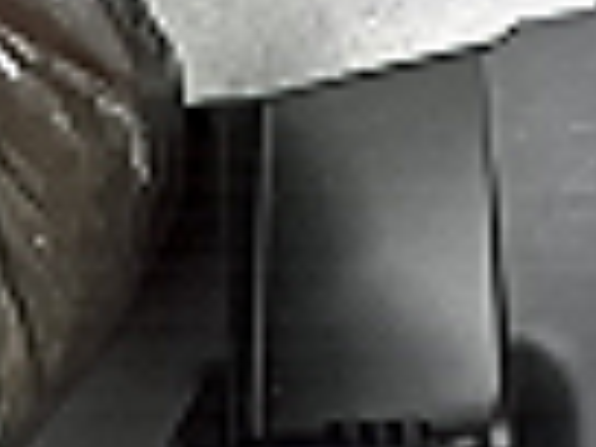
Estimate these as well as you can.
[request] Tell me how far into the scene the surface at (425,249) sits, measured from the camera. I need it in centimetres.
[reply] It's 50.0 centimetres away.
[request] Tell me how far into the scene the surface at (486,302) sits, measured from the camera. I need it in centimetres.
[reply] It's 45.9 centimetres away.
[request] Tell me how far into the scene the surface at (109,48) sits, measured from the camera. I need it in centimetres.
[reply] It's 43.7 centimetres away.
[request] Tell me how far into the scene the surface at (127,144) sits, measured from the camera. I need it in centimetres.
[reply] It's 43.7 centimetres away.
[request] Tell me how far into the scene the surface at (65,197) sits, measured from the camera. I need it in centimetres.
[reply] It's 40.5 centimetres away.
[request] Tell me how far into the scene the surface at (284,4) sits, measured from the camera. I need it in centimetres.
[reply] It's 84.8 centimetres away.
